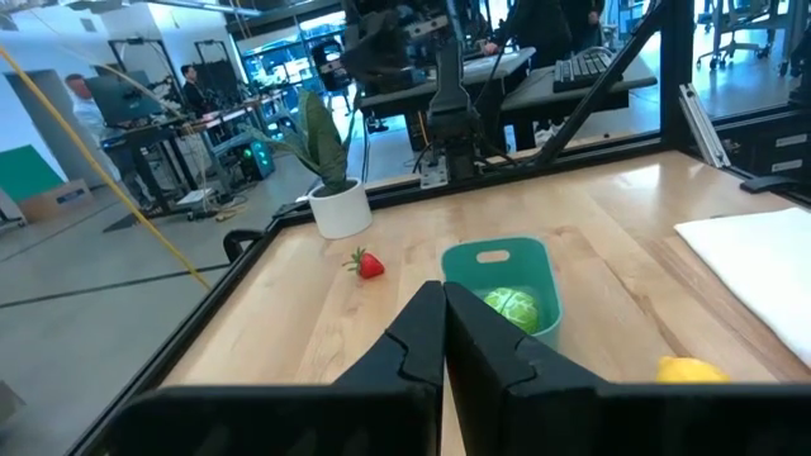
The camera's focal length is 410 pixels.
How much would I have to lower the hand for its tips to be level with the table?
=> I'd estimate 203 mm.
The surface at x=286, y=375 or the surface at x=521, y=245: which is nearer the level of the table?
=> The surface at x=286, y=375 is lower.
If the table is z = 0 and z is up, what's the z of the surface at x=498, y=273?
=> It's 24 mm up.
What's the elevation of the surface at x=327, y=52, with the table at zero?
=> Its height is 273 mm.
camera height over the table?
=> The camera is at 268 mm.
